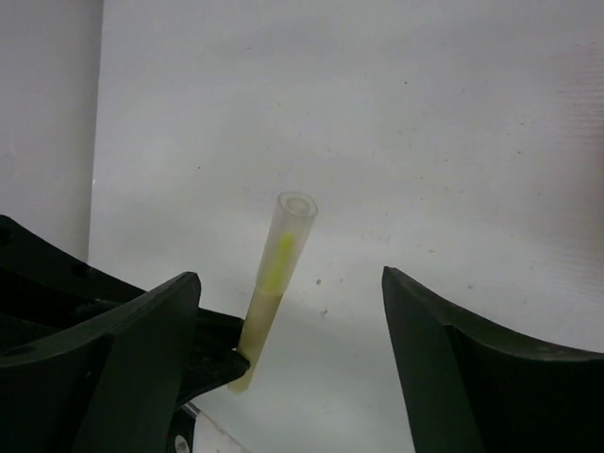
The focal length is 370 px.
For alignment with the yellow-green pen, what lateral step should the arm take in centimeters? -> It's 0.3 cm to the right.
